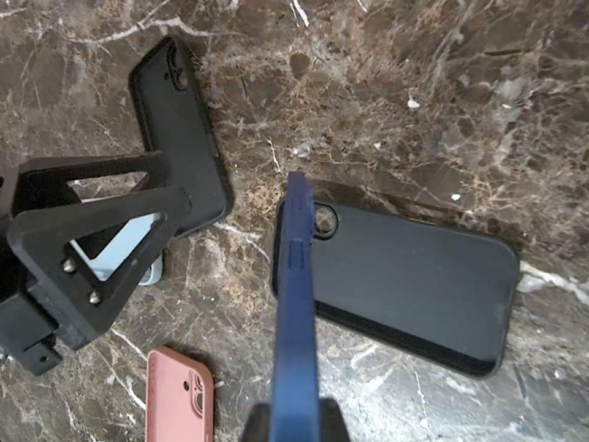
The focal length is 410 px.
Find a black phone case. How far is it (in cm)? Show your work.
Position in the image: (416, 282)
Opposite edges: (394, 346), (421, 222)
Span in the image = √((421 − 394)² + (346 − 222)²) = 127 px
Physical span ≈ 7.4 cm
Distance from the camera = focal length × physical span ÷ span in the image = 410 × 7.4 ÷ 127 = 23.9 cm
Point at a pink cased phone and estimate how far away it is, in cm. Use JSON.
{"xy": [179, 395], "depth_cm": 35.0}
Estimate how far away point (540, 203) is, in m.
0.211
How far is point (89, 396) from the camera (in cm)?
42.7
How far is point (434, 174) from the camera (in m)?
0.238
